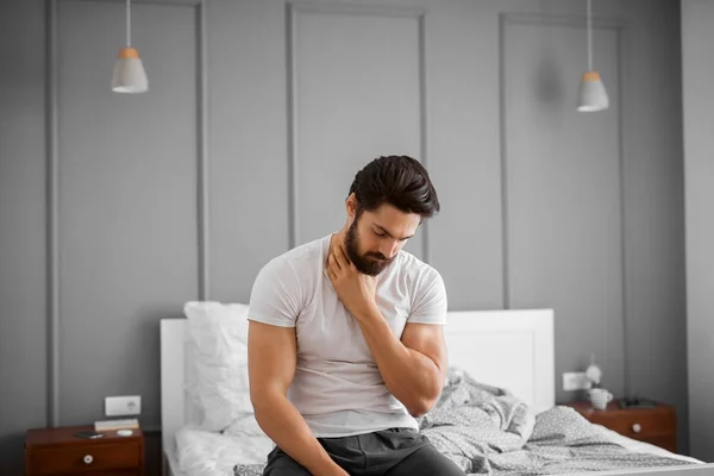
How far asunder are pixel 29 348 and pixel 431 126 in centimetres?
209

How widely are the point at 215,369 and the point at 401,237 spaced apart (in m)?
1.80

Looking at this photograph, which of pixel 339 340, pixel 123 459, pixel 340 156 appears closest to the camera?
pixel 339 340

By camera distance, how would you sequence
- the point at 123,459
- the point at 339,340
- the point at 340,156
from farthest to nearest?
the point at 340,156 > the point at 123,459 > the point at 339,340

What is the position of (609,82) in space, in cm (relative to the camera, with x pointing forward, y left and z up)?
(444, -131, 80)

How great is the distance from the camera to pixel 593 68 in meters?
4.40

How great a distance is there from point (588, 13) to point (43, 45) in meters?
2.63

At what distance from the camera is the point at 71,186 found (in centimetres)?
370

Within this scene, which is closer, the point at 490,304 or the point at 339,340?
the point at 339,340

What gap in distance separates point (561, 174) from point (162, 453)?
92.4 inches

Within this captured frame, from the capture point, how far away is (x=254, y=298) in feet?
6.57

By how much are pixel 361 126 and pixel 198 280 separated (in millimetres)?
1048

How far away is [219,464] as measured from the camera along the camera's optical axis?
2.93 m

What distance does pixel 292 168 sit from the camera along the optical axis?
3.96 m

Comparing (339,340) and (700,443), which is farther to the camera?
(700,443)

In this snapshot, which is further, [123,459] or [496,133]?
[496,133]

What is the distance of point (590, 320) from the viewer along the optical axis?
4398mm

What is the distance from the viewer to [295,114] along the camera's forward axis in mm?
3971

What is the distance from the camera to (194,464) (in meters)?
2.99

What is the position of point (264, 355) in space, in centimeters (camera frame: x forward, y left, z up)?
(194, 21, -27)

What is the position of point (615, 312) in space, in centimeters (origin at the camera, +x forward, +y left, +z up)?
(443, -133, -38)

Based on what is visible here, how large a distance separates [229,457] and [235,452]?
0.26ft

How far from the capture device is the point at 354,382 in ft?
6.62
